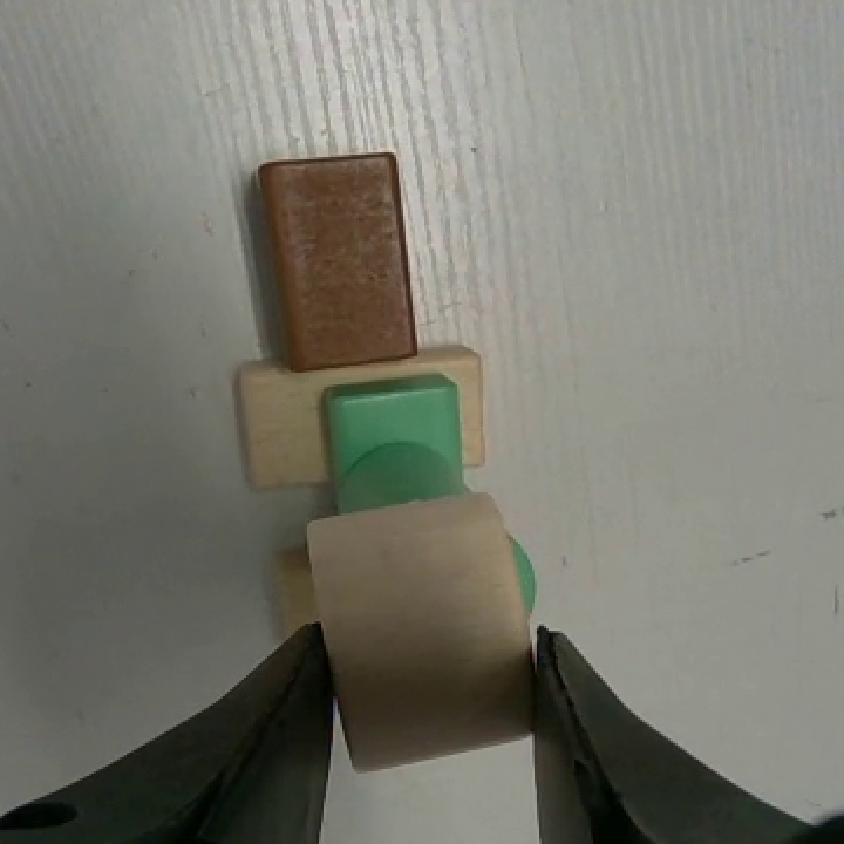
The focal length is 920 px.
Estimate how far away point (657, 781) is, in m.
0.085
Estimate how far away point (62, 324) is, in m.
0.217
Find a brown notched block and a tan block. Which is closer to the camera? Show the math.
Brown notched block: pixel (336, 223), depth ≈ 19.8 cm
Tan block: pixel (418, 582), depth ≈ 13.6 cm
Compare the depths: 13.6 < 19.8
Closer: tan block
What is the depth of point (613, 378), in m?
0.257
